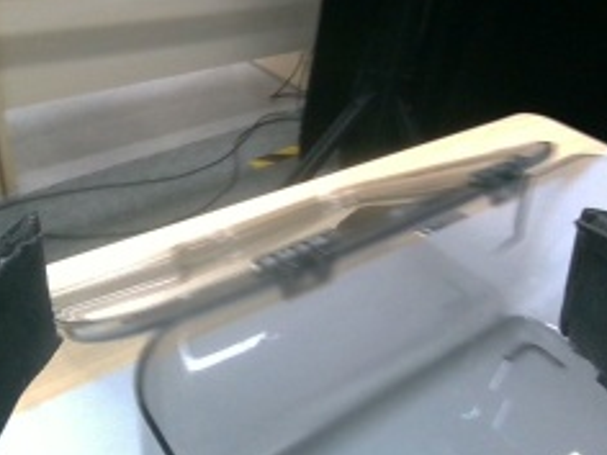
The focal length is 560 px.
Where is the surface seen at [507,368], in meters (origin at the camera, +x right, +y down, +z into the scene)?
(0.095, 0.066, 0.276)

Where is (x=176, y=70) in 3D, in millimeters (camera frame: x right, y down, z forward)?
(-353, -432, 1492)

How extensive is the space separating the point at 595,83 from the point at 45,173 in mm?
1335

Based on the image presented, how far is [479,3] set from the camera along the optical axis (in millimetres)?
1318

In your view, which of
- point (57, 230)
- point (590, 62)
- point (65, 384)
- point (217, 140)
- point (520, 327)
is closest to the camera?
point (65, 384)

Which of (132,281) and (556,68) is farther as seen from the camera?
(556,68)

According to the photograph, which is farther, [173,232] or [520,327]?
[173,232]

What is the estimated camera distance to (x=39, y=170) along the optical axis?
1472 mm

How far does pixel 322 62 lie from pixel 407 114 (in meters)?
0.271

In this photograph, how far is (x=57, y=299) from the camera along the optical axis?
0.281 metres

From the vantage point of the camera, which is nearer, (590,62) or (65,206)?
(590,62)

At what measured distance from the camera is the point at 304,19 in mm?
1691

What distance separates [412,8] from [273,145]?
656 millimetres

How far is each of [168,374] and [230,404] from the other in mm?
30

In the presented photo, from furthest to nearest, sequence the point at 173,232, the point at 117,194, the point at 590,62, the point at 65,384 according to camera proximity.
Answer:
1. the point at 117,194
2. the point at 590,62
3. the point at 173,232
4. the point at 65,384

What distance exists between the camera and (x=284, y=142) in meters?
1.815

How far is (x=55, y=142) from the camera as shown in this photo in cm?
158.5

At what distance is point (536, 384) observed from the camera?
27.2 centimetres

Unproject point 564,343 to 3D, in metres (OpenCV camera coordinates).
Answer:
(0.128, 0.057, 0.294)

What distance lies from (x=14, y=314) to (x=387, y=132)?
1485 millimetres

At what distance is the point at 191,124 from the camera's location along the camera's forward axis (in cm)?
182.0

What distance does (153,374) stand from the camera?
239 mm

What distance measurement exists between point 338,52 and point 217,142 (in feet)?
1.796
